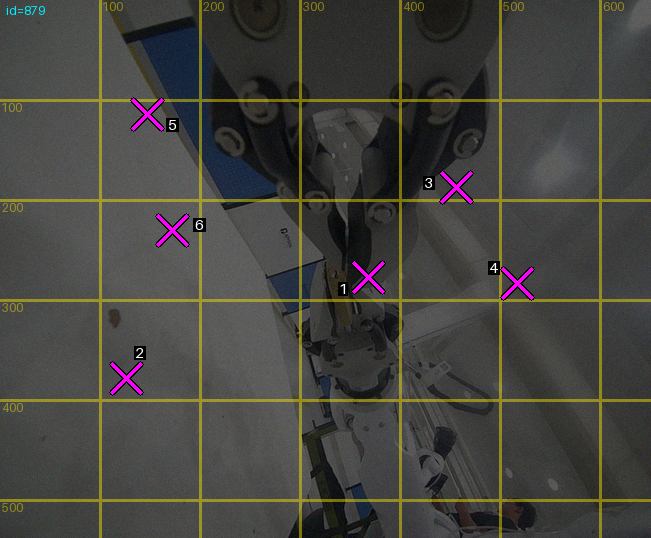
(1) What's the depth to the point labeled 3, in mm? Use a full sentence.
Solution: From where the picture was taken, the point labeled 3 is about 4116 mm away.
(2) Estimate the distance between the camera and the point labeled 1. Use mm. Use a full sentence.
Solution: The point labeled 1 has a depth from the camera of 119 mm.
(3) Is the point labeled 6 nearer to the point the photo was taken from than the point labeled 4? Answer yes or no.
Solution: Yes.
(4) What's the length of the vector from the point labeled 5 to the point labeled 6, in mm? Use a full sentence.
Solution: The point labeled 5 and the point labeled 6 sit about 164 mm from each other.
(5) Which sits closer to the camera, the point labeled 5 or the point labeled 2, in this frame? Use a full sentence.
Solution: Comparing the point labeled 5 and the point labeled 2, the smaller distance from the camera belongs to the point labeled 2.
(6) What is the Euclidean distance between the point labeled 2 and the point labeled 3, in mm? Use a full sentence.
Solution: The point labeled 2 and the point labeled 3 sit about 4697 mm from each other.
